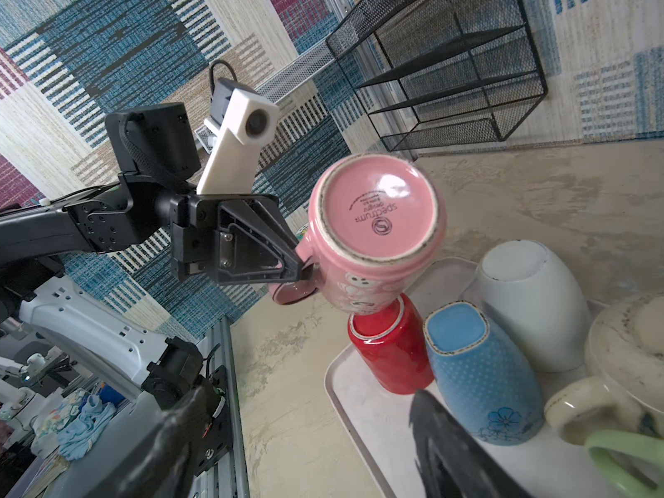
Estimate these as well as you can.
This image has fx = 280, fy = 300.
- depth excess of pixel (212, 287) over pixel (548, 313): 52.4 cm
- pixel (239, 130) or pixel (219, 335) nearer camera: pixel (239, 130)
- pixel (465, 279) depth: 42.1 cm
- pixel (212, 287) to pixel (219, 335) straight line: 13.1 cm
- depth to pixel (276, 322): 62.3 cm
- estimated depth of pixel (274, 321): 62.9 cm
